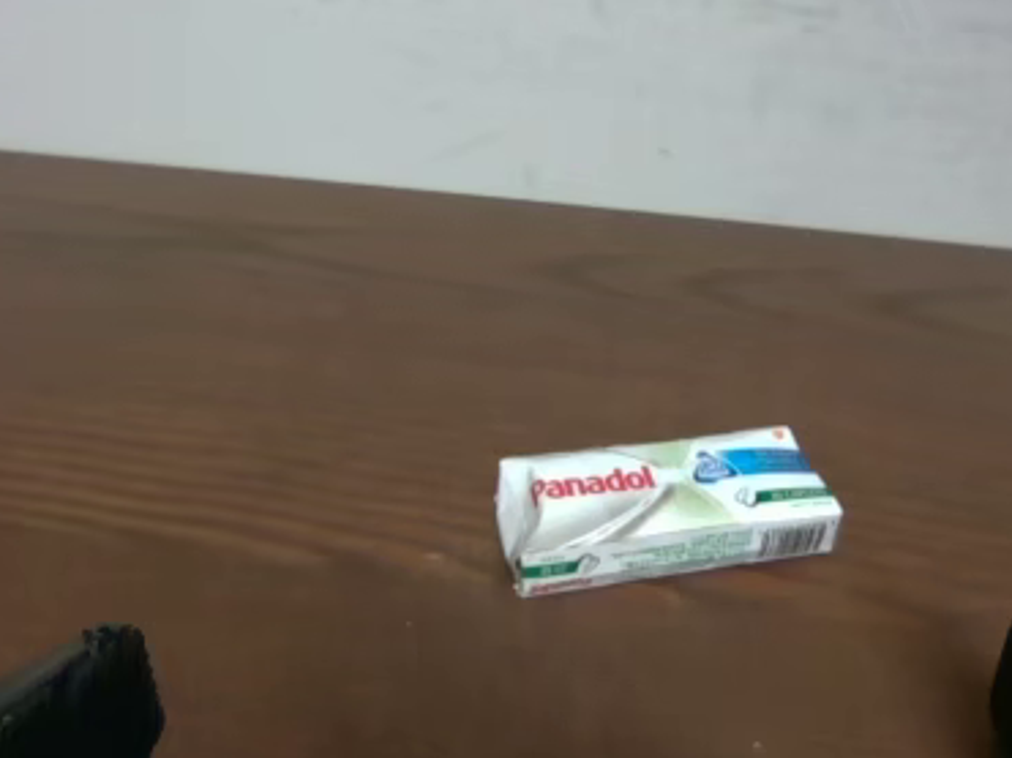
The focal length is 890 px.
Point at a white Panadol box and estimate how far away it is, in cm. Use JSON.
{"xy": [617, 513], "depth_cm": 31.7}
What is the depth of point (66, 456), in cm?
36.5
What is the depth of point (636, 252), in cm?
56.3
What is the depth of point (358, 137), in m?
0.60
